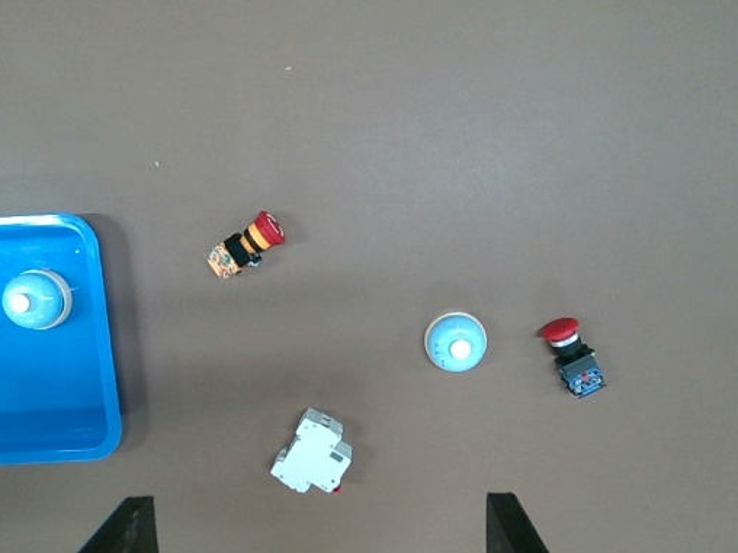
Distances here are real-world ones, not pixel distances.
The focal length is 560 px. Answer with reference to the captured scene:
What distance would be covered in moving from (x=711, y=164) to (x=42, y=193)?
69.4 centimetres

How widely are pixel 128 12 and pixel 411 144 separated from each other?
314 mm

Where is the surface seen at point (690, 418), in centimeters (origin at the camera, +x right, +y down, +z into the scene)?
(35.1, 15.6, 60.9)

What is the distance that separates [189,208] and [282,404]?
0.233m

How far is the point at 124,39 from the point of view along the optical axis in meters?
0.571

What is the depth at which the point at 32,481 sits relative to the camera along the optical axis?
622mm

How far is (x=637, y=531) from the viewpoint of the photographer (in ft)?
2.047

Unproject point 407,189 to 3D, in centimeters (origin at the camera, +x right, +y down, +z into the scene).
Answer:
(3.9, -8.9, 58.6)

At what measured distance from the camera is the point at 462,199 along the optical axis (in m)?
0.587

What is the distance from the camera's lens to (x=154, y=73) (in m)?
0.574

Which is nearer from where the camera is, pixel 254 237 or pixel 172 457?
pixel 254 237

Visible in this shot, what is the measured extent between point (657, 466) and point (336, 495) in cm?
35.8

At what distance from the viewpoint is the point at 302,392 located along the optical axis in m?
0.610

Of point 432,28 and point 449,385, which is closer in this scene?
point 432,28

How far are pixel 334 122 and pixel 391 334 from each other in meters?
0.228

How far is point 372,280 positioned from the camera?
597mm

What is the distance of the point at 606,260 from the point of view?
592 millimetres

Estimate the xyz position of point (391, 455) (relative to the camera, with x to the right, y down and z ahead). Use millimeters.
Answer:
(25, 199, 617)

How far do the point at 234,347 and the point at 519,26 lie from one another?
0.440 meters

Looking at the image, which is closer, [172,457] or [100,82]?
[100,82]

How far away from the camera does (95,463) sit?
620 millimetres
